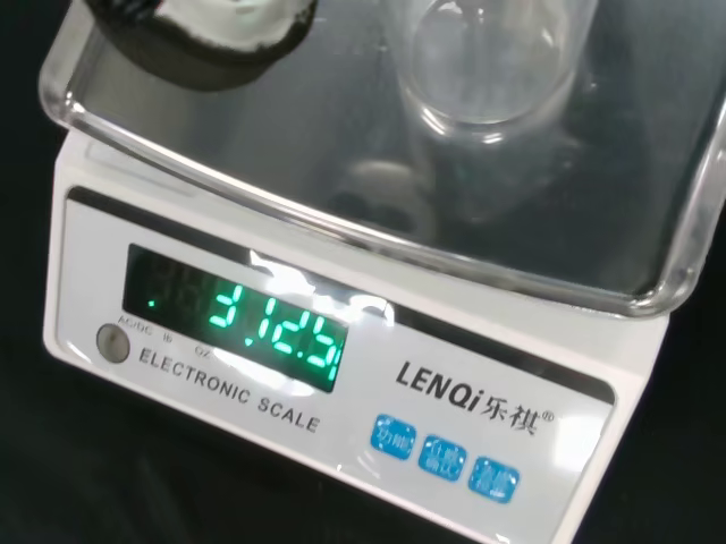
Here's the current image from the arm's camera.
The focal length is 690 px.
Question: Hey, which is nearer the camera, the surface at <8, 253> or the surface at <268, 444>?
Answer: The surface at <268, 444>

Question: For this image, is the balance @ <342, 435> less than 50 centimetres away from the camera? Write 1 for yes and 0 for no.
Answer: 1

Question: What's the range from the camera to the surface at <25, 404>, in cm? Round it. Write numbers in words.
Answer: Twenty-seven centimetres

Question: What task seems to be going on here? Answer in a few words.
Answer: Weighing something on a scale

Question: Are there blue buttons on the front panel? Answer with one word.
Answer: Yes

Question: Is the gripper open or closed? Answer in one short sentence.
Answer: I can't tell, because the gripper's jaws can't be clearly seen in this photo.

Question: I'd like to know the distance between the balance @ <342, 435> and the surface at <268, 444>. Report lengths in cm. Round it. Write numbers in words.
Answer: Three centimetres

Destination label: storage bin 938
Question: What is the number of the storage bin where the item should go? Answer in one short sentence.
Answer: The item should go in storage bin 938.

